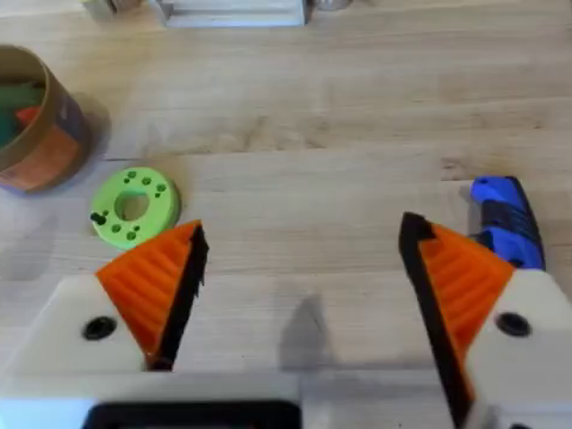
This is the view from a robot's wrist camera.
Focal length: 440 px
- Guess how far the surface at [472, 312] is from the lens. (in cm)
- 12.8 centimetres
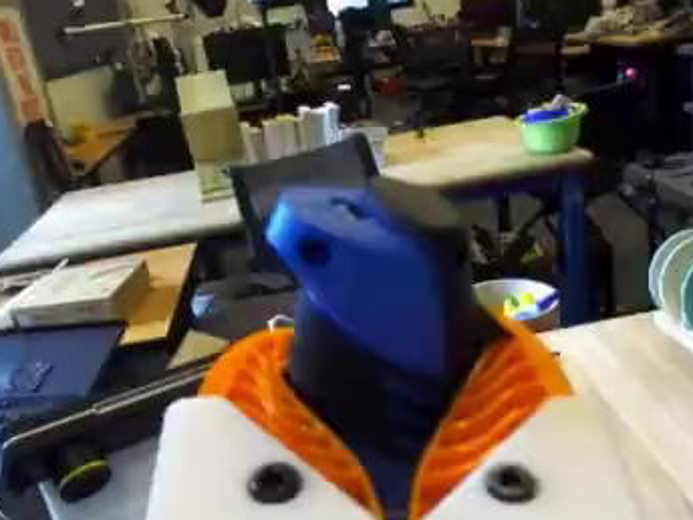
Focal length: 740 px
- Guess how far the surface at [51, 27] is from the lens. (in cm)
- 436.0 centimetres
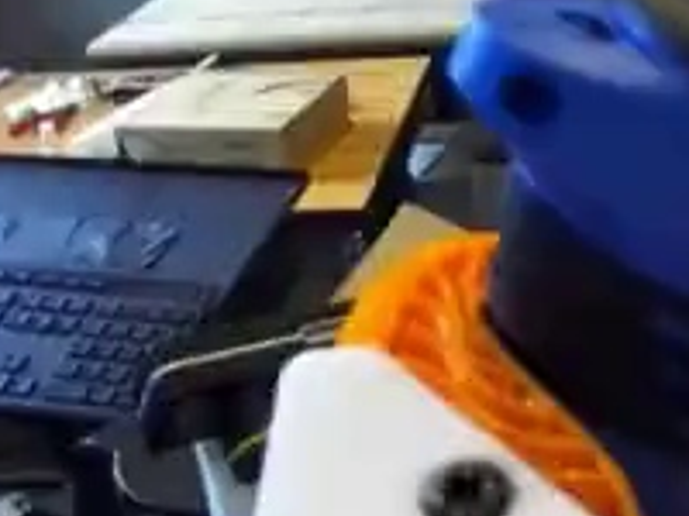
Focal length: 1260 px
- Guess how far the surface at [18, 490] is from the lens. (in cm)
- 47.6 centimetres
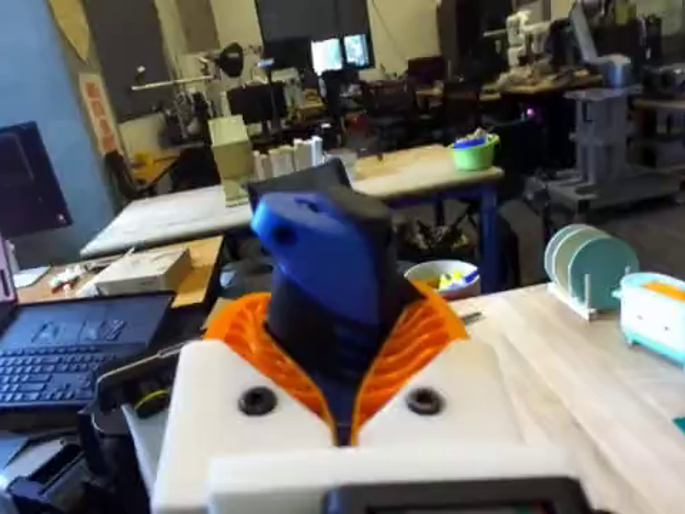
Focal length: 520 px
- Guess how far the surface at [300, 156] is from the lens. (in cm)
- 244.1 centimetres
